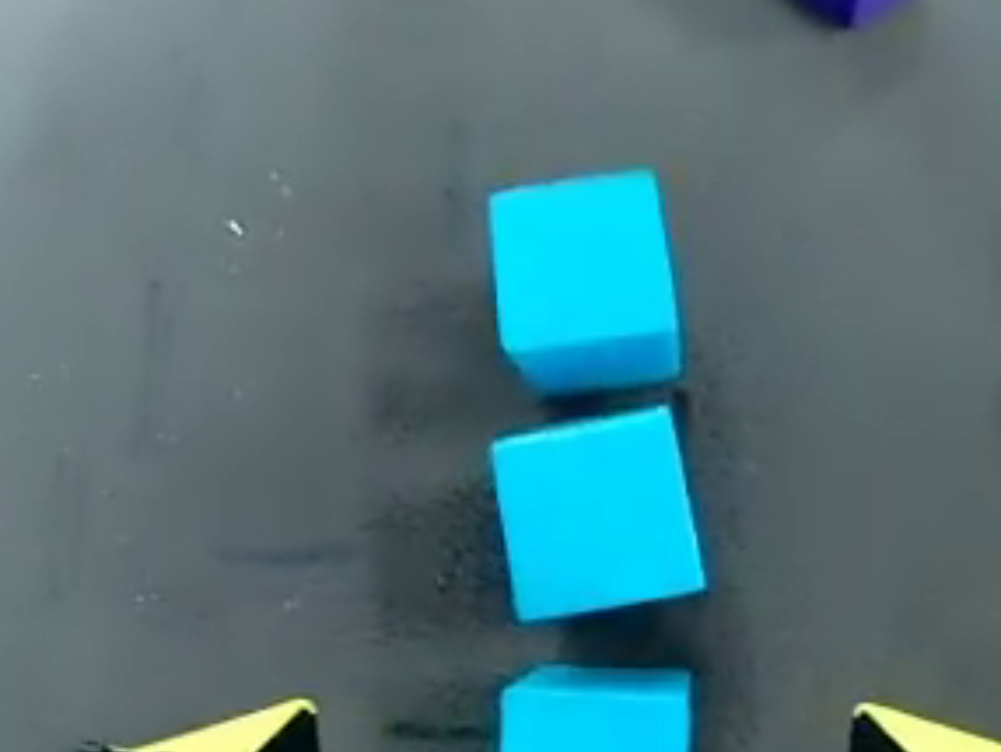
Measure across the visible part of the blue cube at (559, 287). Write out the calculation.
Actual size ≈ 2.9 cm
Edges: (498, 295), (668, 274)
Size in the image = √((668 − 498)² + (295 − 274)²) = 171 px
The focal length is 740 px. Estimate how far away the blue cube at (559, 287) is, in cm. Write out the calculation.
Distance from the camera = focal length × actual size / size in the image = 740 × 2.9 / 171 = 12.5 cm
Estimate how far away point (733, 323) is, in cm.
14.9
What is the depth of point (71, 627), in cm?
16.1
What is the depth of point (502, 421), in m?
0.15
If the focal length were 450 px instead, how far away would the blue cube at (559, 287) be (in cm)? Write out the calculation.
Distance from the camera = focal length × actual size / size in the image = 450 × 2.9 / 171 = 7.6 cm
